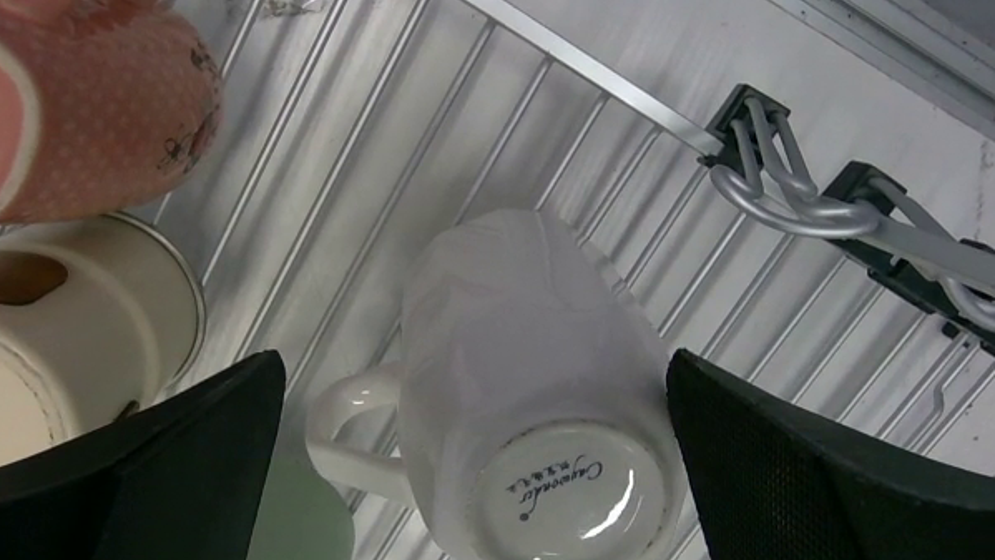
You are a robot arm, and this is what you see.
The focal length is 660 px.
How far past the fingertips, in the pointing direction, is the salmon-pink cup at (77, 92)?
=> Around 0.042 m
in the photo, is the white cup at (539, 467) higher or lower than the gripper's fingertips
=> Lower
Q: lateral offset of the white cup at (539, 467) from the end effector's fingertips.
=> Right: 0.015 m
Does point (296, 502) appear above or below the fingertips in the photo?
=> Below
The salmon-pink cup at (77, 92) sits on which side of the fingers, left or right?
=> Left
